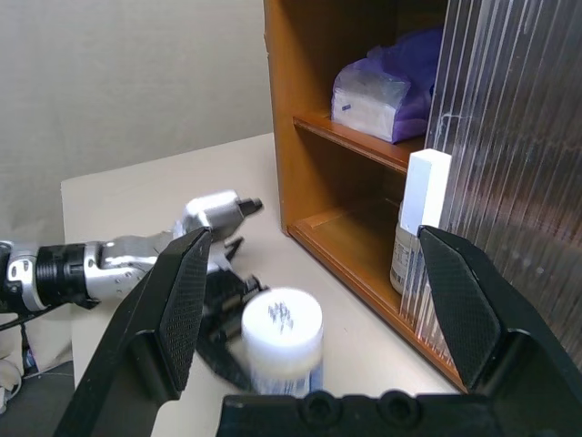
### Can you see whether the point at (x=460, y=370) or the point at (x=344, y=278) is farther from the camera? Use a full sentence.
Of the point at (x=460, y=370) and the point at (x=344, y=278), the one sitting further away is the point at (x=344, y=278).

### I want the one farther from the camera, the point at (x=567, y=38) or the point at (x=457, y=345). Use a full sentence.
Of the point at (x=567, y=38) and the point at (x=457, y=345), the camera is farther from the point at (x=567, y=38).

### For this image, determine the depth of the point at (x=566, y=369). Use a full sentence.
The depth at the point at (x=566, y=369) is 6.1 centimeters.

